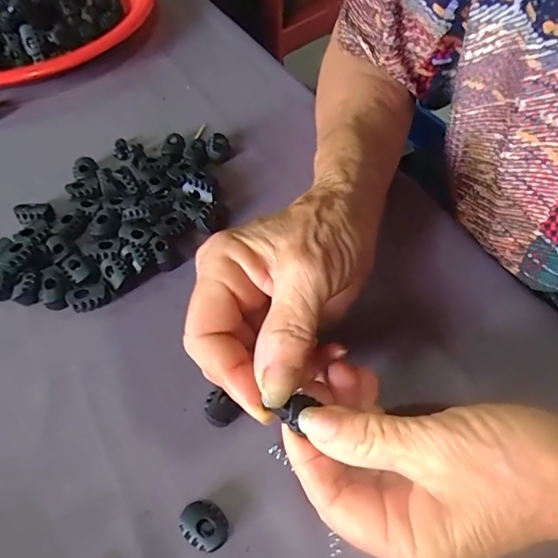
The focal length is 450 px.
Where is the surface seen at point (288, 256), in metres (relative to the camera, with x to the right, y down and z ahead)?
(0.005, -0.008, 0.190)

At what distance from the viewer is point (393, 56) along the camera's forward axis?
10.99 inches

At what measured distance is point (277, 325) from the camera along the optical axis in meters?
0.181

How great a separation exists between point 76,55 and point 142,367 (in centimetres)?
26.8

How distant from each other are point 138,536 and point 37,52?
36.1 cm

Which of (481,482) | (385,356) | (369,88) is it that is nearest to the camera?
(481,482)

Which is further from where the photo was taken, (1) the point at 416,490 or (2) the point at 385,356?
(2) the point at 385,356

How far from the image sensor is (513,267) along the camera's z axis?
0.850ft

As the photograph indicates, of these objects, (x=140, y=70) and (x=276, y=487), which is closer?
(x=276, y=487)

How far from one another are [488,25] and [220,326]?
0.641ft

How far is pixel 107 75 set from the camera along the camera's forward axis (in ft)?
1.348

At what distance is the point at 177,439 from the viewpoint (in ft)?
0.731

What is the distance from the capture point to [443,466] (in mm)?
150

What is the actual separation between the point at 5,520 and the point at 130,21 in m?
0.386

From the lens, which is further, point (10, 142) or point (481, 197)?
point (10, 142)

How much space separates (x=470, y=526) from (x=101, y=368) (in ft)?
0.640

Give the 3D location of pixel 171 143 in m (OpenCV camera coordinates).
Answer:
(-0.076, -0.096, 0.347)

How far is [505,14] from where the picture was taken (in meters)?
0.219

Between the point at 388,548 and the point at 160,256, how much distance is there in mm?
202

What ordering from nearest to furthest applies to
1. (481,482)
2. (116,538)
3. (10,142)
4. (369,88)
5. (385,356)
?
(481,482) → (116,538) → (385,356) → (369,88) → (10,142)

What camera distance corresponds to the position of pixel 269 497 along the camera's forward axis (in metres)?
0.202

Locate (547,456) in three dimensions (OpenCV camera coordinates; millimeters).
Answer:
(92, 61, 142)

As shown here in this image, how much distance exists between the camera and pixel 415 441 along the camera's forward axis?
0.513 feet
